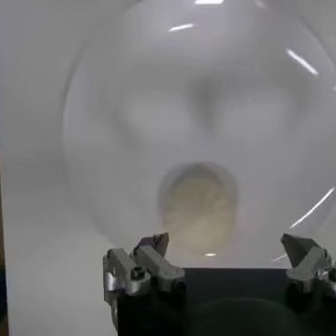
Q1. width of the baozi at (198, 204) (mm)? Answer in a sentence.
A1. My estimate is 86 mm.

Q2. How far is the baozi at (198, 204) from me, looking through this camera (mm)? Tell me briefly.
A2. About 337 mm.

